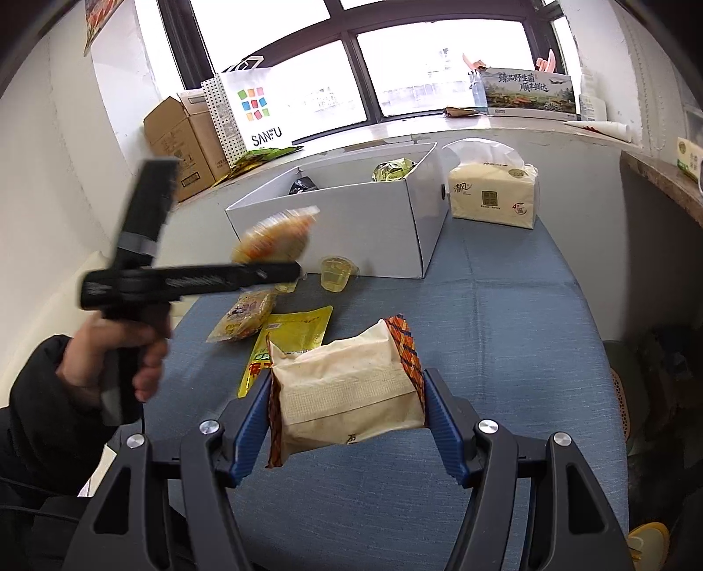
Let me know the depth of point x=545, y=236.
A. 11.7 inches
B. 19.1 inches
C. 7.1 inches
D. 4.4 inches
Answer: A
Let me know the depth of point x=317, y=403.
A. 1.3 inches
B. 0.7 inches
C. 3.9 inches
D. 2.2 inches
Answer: C
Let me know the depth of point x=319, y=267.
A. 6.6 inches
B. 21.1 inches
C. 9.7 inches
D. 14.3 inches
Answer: D
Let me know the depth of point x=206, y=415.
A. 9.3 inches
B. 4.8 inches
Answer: A
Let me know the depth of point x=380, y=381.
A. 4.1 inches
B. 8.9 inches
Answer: A
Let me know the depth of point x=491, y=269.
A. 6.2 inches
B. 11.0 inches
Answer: B
